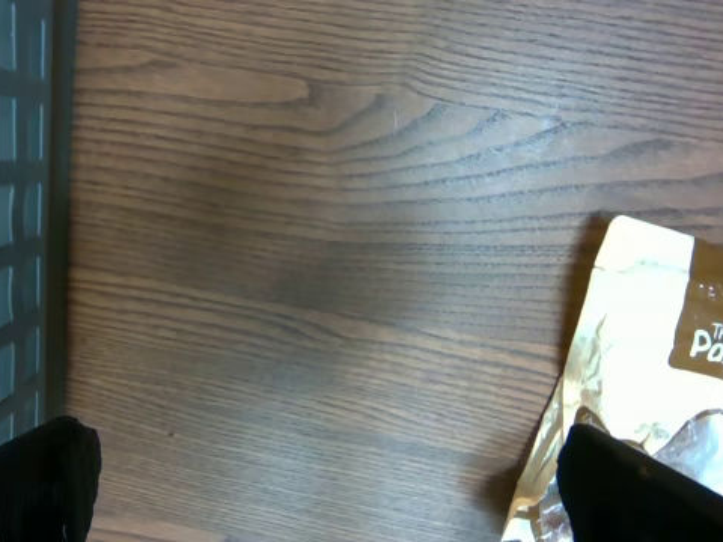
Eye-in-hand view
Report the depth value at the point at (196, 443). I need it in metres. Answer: It's roughly 0.300 metres from the lens.
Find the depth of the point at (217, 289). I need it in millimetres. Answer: 280 millimetres or so.
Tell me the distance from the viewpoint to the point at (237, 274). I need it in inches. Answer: 10.9 inches or so.
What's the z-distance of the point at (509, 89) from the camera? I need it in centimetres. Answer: The camera is 25.7 centimetres from the point at (509, 89).
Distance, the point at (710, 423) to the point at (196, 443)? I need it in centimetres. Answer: approx 28.4 centimetres
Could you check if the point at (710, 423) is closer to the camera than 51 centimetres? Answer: Yes.
